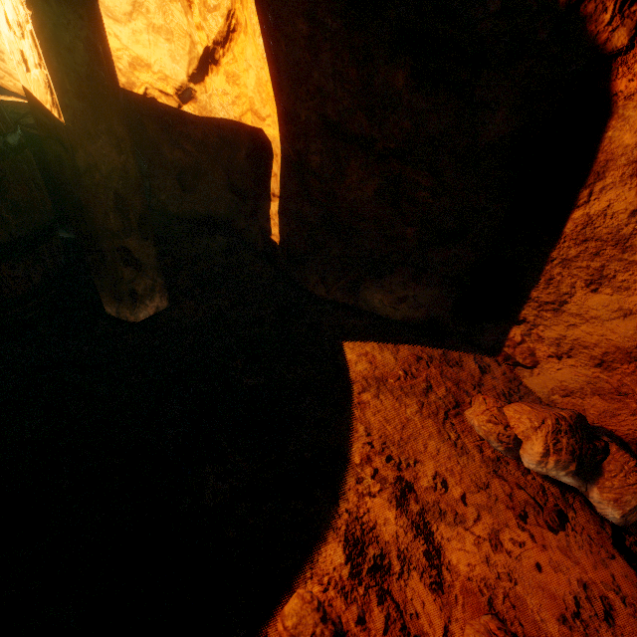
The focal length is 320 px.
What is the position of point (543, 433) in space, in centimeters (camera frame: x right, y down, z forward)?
(84, 43, 118)

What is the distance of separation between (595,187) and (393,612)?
1.46 m

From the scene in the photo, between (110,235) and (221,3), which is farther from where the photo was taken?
(221,3)

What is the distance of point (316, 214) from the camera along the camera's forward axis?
1649 mm

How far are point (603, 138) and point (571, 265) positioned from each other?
0.43 m

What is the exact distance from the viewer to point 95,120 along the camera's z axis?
115 cm

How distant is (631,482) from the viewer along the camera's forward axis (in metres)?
1.12

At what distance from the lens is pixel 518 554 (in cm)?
103

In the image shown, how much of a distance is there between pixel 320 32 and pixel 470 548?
1820mm

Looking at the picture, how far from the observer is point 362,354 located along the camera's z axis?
1582 millimetres

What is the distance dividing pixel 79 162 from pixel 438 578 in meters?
1.85

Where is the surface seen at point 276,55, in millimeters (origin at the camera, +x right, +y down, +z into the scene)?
(-171, -1065, 1288)

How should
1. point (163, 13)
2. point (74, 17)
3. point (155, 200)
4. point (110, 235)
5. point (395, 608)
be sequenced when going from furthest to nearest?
point (155, 200) → point (163, 13) → point (110, 235) → point (74, 17) → point (395, 608)

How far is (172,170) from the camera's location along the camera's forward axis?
2232mm

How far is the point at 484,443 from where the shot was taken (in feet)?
4.30

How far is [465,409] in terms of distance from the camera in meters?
1.43

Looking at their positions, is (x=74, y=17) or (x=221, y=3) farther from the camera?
(x=221, y=3)

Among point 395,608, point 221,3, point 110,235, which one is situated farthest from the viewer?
point 221,3

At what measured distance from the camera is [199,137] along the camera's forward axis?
6.73 feet

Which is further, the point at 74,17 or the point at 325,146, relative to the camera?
the point at 325,146

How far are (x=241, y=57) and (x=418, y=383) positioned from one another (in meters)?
1.78

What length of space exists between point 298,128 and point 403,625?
1803mm

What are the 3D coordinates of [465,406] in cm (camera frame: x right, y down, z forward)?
(66, 40, 143)
